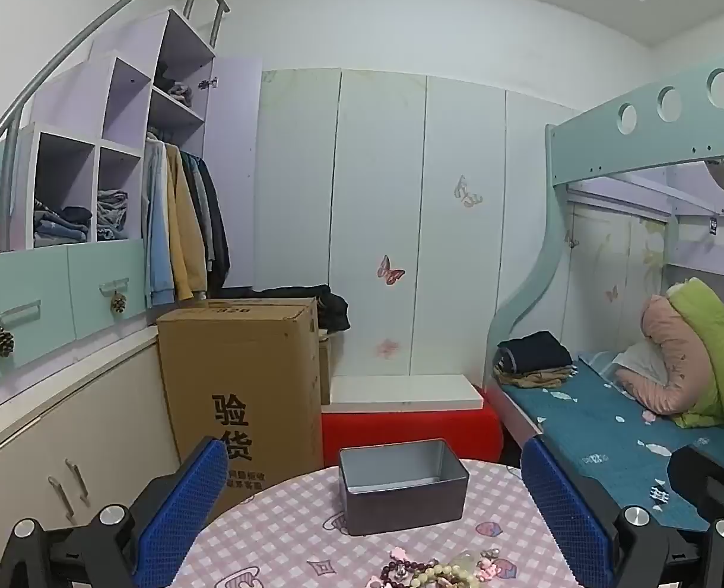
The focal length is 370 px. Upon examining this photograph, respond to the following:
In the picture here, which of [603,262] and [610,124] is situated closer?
[610,124]

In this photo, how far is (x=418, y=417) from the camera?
1.389 meters

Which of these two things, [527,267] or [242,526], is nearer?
[242,526]

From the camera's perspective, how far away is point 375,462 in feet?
1.453

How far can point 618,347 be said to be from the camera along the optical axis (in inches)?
67.30

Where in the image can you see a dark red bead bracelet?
[406, 571]

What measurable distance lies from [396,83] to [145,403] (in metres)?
1.656

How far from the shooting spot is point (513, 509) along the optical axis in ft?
1.251

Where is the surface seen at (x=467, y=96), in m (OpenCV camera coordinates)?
(0.495, -0.977, 1.549)

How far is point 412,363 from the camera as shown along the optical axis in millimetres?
1734

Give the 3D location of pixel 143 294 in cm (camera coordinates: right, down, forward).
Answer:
(-70.6, -1.6, 104.0)

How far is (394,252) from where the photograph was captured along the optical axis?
1658 mm

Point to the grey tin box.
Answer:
[404, 485]

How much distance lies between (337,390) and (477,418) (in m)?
0.612

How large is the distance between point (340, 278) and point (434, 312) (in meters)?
0.463

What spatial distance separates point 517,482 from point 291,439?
72.4 cm

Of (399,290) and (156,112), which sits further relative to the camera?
(399,290)

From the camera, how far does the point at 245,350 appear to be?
94.5 centimetres

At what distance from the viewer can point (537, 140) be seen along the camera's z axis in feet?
5.164
